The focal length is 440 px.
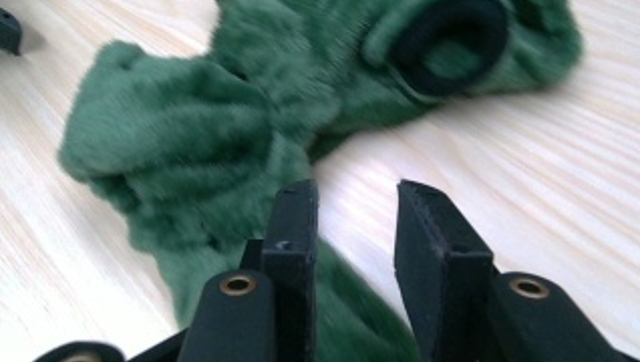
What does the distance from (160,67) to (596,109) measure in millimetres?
193

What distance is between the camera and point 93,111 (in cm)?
15.3

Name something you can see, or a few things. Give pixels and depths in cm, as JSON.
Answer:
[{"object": "green cloth", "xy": [290, 53], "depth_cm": 17.8}]

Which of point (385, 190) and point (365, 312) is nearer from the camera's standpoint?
point (365, 312)

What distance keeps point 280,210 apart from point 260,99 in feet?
0.295

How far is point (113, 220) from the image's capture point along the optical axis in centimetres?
18.4

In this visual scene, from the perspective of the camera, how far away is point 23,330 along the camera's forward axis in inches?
6.27

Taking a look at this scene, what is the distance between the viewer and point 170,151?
0.484 ft

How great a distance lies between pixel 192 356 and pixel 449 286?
0.142 feet

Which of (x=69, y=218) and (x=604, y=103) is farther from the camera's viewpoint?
(x=604, y=103)

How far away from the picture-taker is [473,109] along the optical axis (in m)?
0.209

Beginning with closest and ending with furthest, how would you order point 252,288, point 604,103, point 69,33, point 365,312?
point 252,288 < point 365,312 < point 604,103 < point 69,33

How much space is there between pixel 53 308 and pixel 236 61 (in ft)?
0.392

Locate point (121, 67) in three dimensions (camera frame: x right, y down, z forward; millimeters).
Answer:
(-74, -43, 162)

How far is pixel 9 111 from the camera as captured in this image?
22.7 cm

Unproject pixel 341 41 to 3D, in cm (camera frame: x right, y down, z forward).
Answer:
(0.9, -5.7, 17.9)

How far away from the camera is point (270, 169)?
16.5cm

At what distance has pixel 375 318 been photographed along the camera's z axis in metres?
0.139
